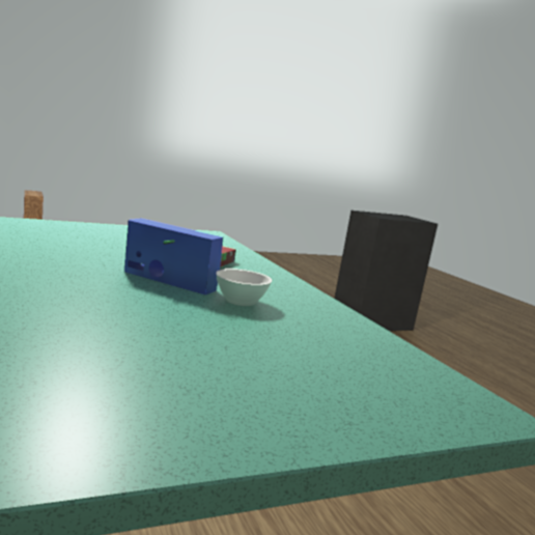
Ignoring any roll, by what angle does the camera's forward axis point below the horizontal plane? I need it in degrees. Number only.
13

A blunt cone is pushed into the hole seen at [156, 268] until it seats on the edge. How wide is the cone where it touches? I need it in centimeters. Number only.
3

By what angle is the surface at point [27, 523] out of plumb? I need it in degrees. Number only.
0

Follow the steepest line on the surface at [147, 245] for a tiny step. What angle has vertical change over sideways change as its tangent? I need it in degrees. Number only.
90

